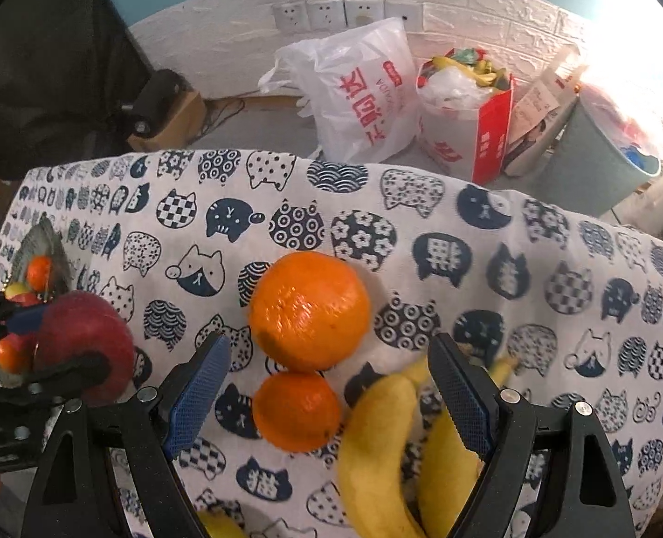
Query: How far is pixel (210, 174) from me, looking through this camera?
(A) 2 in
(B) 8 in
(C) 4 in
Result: B
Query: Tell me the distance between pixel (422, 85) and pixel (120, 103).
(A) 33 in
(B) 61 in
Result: A
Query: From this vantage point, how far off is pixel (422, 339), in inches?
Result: 7 in
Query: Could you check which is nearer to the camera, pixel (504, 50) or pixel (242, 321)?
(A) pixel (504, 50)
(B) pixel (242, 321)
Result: B
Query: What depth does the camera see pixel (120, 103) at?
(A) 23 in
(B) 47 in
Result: A
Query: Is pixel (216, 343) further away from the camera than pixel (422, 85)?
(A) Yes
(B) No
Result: B
